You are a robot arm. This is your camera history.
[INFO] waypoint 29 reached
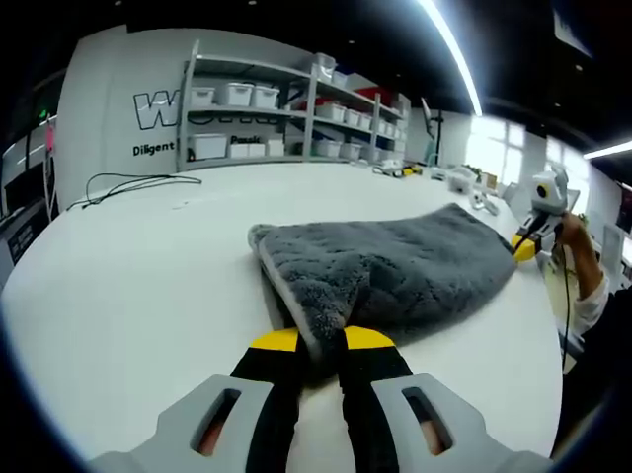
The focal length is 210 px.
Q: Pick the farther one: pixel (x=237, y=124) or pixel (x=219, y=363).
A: Pixel (x=237, y=124).
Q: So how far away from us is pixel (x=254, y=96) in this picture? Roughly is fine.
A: 1.8 metres.
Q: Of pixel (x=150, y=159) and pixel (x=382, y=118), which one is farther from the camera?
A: Pixel (x=382, y=118).
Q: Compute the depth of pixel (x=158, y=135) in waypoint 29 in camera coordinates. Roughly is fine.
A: 1.7 metres.
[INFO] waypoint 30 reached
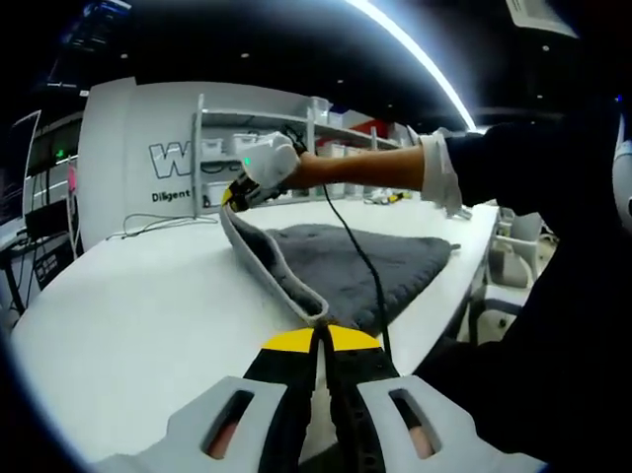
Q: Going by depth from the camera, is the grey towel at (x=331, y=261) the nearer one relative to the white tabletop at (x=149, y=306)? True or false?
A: False.
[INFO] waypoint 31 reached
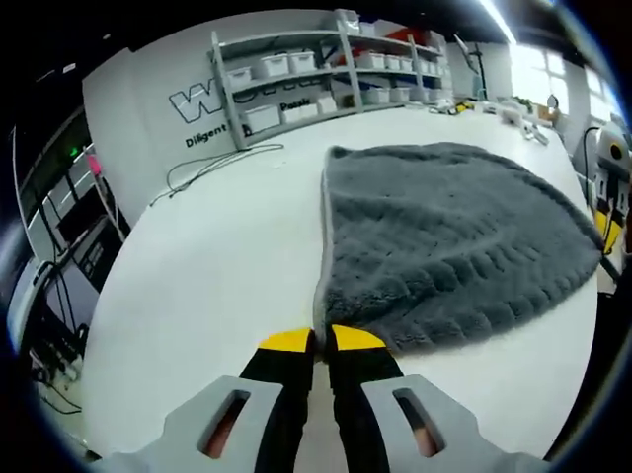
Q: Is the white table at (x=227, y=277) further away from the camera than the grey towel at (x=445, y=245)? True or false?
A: True.
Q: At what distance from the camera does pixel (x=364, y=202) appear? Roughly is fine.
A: 0.2 metres.
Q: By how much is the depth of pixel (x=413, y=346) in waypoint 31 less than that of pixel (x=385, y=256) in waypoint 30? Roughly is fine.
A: 0.2 metres.
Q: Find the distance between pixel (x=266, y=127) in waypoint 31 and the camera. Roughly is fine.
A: 2.1 metres.
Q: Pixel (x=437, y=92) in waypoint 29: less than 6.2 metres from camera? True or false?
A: True.
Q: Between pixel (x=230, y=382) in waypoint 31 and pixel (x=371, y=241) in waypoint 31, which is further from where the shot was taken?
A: Pixel (x=371, y=241) in waypoint 31.
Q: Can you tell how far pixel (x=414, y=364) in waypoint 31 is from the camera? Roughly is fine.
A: 0.1 metres.
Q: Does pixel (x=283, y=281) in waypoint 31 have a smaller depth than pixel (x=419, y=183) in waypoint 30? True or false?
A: True.
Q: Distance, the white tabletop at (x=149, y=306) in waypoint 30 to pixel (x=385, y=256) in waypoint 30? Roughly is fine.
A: 0.3 metres.
